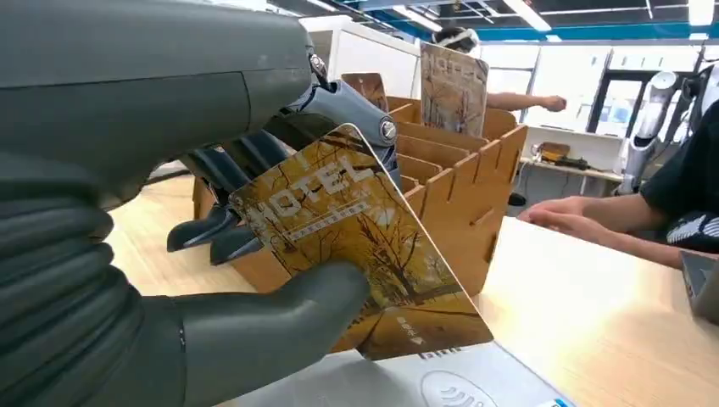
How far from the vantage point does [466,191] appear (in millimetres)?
218

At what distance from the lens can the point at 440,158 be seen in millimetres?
248

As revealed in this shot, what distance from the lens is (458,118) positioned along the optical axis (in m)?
0.252

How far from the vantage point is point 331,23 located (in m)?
0.525

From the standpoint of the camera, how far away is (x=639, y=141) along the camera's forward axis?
1.515 metres

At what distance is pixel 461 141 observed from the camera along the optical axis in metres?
0.249

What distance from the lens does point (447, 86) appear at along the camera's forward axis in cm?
24.5
